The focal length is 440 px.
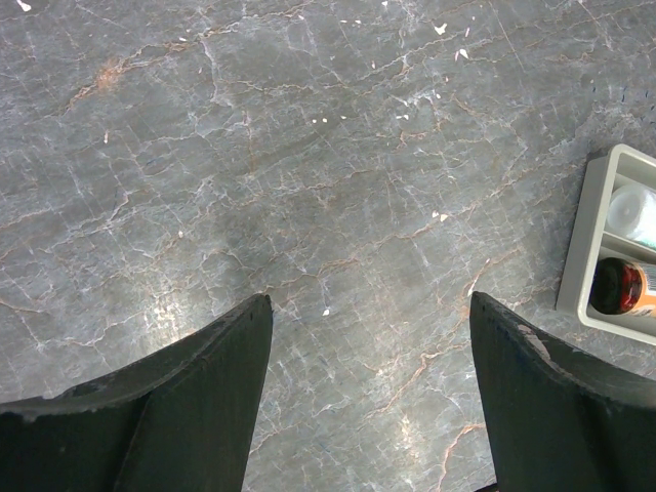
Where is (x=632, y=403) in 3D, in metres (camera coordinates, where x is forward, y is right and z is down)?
(0.055, 0.041, 0.021)

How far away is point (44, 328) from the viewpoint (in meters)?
0.274

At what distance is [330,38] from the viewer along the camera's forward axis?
0.312 metres

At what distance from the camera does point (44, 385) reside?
10.77 inches

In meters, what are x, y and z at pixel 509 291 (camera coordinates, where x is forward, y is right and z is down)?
(0.334, 0.143, 0.036)

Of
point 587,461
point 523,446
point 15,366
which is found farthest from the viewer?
point 15,366

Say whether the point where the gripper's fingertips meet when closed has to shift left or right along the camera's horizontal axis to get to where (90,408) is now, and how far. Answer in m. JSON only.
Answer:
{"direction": "left", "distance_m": 0.046}

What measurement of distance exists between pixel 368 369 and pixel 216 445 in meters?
0.223

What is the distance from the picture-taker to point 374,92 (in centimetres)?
31.7

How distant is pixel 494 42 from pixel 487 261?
0.569 feet

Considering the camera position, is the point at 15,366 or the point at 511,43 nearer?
the point at 15,366

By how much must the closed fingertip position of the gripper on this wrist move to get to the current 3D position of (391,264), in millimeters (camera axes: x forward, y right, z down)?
(167, 32, -5)

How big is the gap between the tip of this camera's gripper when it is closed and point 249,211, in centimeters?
16.8

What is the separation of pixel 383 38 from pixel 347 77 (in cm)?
4.2

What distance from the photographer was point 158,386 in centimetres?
7.8

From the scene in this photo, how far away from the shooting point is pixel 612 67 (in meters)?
0.359

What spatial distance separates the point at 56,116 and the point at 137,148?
0.153 feet

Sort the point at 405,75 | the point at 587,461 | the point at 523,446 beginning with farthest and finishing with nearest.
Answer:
the point at 405,75
the point at 523,446
the point at 587,461

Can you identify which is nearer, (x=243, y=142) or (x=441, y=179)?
(x=243, y=142)

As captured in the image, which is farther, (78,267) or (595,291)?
(595,291)

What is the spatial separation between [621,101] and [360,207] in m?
0.258

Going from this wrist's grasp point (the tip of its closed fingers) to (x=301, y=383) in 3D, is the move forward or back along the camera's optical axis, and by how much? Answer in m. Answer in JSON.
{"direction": "forward", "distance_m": 0.153}

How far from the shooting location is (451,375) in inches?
12.69

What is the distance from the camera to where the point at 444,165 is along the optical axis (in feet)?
1.068

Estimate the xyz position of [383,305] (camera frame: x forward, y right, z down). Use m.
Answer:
(0.314, 0.041, 0.043)

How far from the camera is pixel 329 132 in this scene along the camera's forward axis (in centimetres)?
31.0

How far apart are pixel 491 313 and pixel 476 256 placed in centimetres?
22.3
